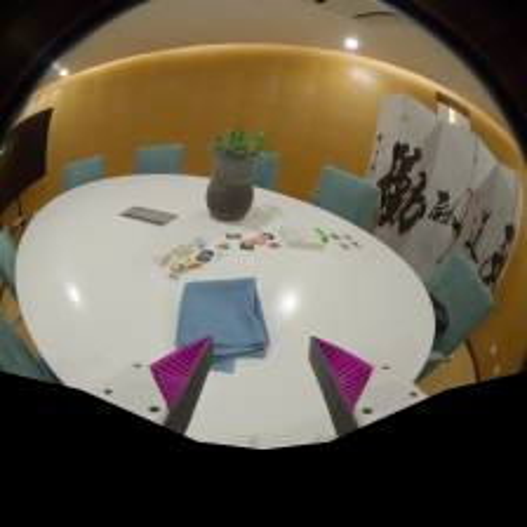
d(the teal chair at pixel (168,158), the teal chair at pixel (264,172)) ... 0.89 m.
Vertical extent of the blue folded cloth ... 0.06 m.
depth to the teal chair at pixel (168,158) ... 1.54 m.
